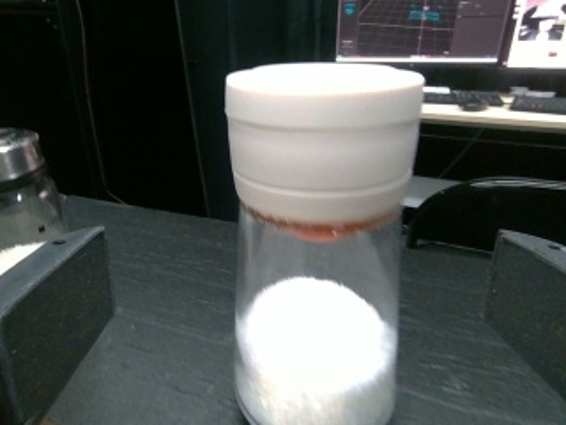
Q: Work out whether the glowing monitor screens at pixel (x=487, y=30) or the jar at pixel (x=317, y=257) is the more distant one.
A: The glowing monitor screens
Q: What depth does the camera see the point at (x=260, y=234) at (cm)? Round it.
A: Roughly 12cm
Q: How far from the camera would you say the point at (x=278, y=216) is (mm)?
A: Roughly 111mm
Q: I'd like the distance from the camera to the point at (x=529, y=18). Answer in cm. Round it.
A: Roughly 158cm
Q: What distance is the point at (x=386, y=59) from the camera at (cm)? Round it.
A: Roughly 183cm
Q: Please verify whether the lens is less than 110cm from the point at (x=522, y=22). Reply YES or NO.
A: NO
